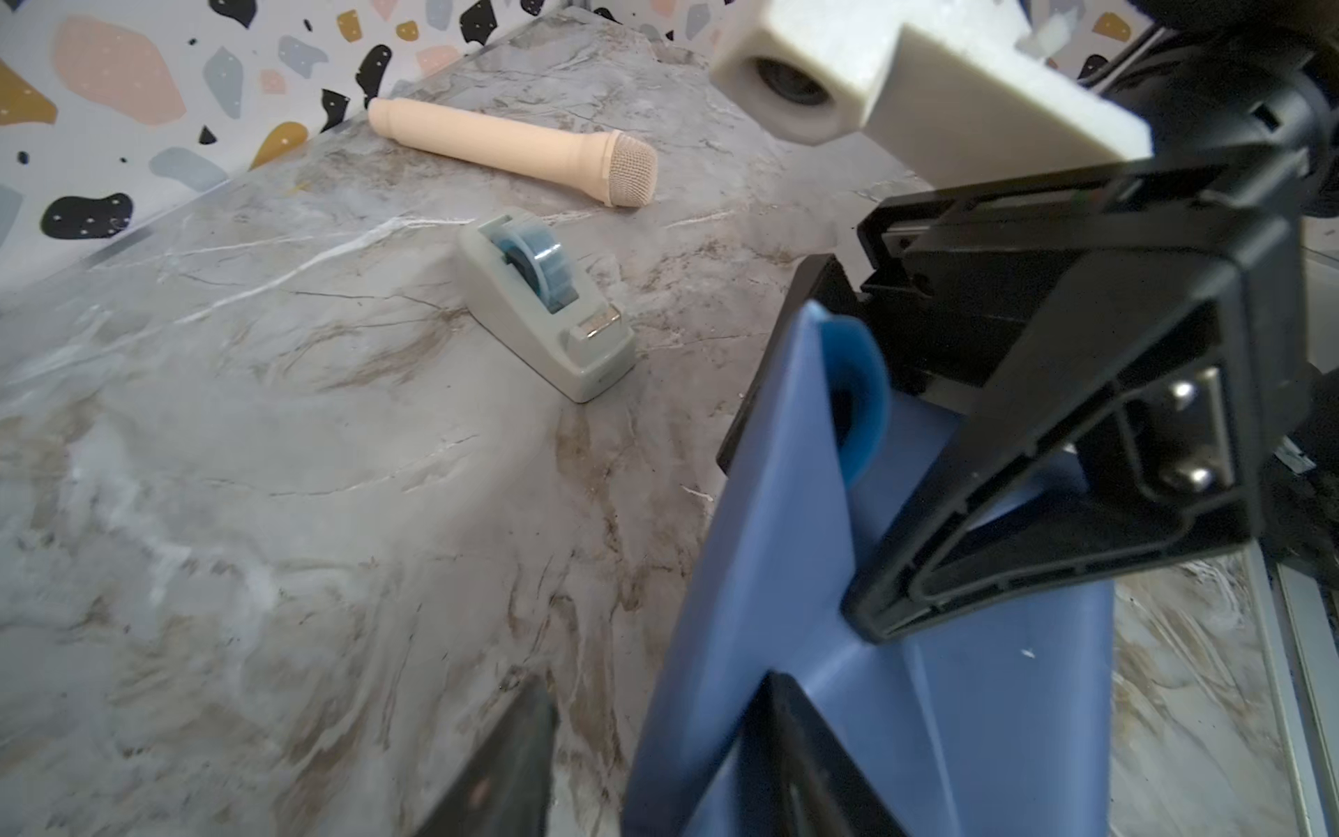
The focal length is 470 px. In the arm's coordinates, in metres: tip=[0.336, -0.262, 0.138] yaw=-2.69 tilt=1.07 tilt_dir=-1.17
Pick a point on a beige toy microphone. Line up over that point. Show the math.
Beige toy microphone: at (607, 164)
Where the gripper would land: (656, 713)
Gap right in the image ≈ -0.029 m
Gap up in the image ≈ 0.342 m
Image right, in the arm's axes = (cos(yaw), sin(yaw)) = (cos(-2.69), sin(-2.69)) = (-0.900, -0.436)
Image up, in the arm's axes = (-sin(yaw), cos(yaw)) = (0.436, -0.900)
Move = gap right × image right + gap up × image up = -0.029 × (-0.900, -0.436) + 0.342 × (0.436, -0.900) = (0.175, -0.295) m
Target = tip + move = (0.336, -0.262) + (0.175, -0.295) = (0.511, -0.557) m
Length of the move = √(0.175² + (-0.295)²) = 0.343 m
Lined up already (within 0.02 m)? 0.343 ≥ 0.02, so no
